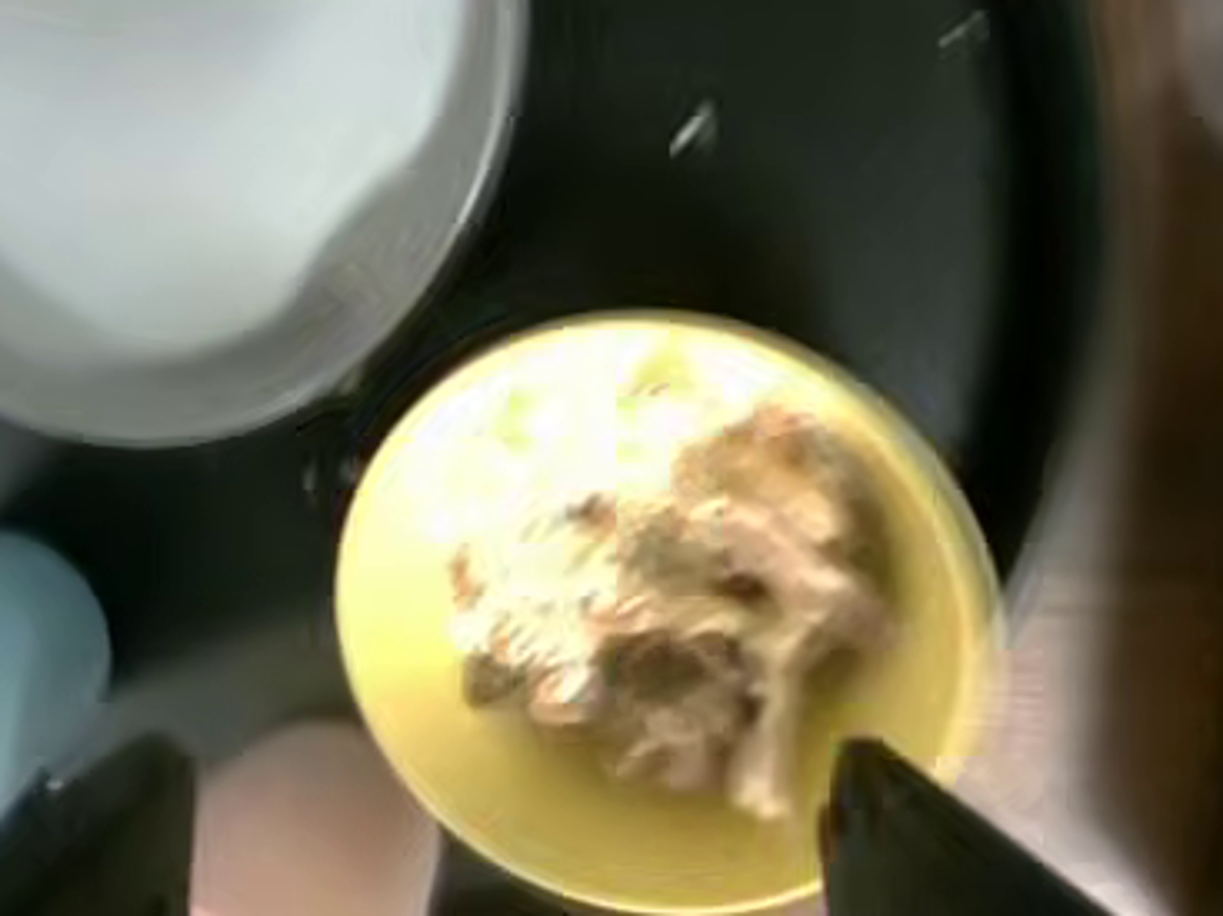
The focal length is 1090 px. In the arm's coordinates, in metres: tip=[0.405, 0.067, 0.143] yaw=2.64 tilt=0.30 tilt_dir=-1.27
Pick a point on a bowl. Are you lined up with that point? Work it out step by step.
Bowl: at (928, 627)
Spot straight below the gripper: (644, 428)
Gap right in the image ≈ 0.055 m
Gap up in the image ≈ -0.031 m
Image right, in the arm's axes = (cos(yaw), sin(yaw)) = (cos(2.64), sin(2.64)) = (-0.877, 0.481)
Image up, in the arm's axes = (-sin(yaw), cos(yaw)) = (-0.481, -0.877)
Move = gap right × image right + gap up × image up = 0.055 × (-0.877, 0.481) + (-0.031) × (-0.481, -0.877) = (-0.033, 0.054) m
New position = tip + move = (0.405, 0.067) + (-0.033, 0.054) = (0.372, 0.121) m
Length of the move = √((-0.033)² + 0.054²) = 0.063 m
Lined up (within 0.02 m)? 0.063 ≥ 0.02, so no
